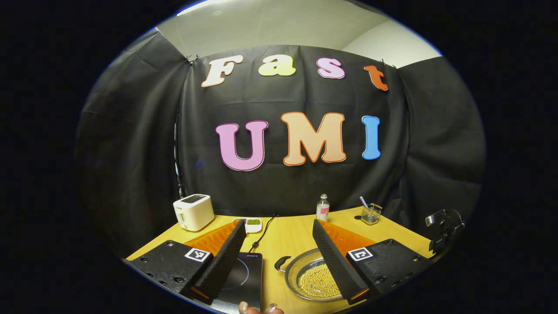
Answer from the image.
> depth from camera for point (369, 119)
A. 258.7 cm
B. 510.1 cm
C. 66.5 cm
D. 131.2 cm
C. 66.5 cm
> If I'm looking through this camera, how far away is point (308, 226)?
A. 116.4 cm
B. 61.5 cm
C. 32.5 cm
B. 61.5 cm
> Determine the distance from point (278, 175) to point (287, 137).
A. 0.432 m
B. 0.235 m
B. 0.235 m
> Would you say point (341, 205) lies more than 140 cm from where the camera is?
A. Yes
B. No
B. No
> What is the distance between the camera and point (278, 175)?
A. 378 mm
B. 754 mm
B. 754 mm
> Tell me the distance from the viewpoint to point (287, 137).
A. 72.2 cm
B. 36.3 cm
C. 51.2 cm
A. 72.2 cm
